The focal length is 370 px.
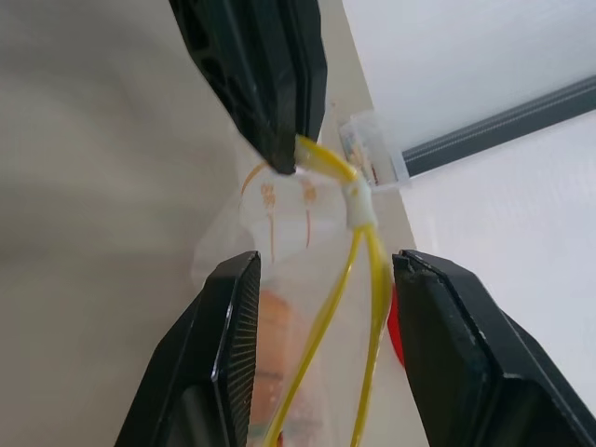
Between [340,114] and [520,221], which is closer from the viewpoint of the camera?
[340,114]

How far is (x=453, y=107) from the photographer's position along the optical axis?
0.782m

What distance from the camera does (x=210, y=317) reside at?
0.220 ft

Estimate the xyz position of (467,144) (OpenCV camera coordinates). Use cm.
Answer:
(36.9, -16.4, 76.6)

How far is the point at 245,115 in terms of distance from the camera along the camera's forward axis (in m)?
0.098

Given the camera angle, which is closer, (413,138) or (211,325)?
(211,325)

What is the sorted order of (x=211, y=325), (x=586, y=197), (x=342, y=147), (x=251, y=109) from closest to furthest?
1. (x=211, y=325)
2. (x=251, y=109)
3. (x=342, y=147)
4. (x=586, y=197)

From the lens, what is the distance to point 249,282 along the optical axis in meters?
0.080

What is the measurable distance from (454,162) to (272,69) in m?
0.773

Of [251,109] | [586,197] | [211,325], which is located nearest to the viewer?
[211,325]

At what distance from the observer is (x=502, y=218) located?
72.7cm

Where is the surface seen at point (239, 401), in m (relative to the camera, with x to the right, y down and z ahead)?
(-0.010, 0.034, 0.069)

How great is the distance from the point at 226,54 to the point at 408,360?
0.081m

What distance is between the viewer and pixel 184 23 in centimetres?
8.8

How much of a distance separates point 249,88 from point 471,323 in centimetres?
7.0

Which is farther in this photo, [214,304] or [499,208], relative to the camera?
[499,208]

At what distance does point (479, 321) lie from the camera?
6.2cm

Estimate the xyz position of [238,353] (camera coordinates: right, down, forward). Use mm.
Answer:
(-10, 24, 68)

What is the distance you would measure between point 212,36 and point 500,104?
82.7 centimetres

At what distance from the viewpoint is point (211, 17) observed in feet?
0.264

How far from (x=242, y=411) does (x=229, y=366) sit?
0.65 inches

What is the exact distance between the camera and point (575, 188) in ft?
2.209
